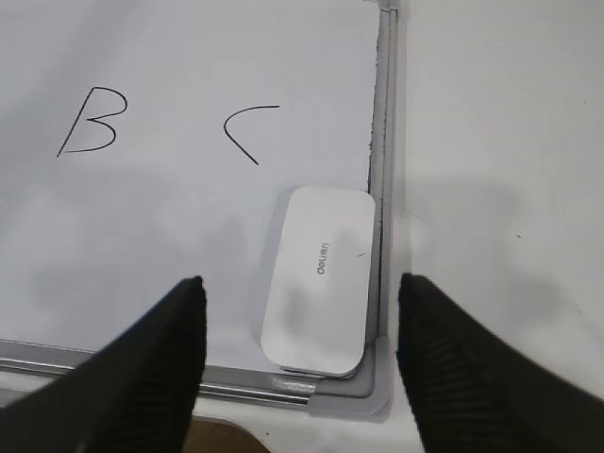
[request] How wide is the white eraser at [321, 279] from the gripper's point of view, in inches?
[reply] About 2.4 inches, judging by the image.
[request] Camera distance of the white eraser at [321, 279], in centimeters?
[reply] Around 28.6 centimeters.
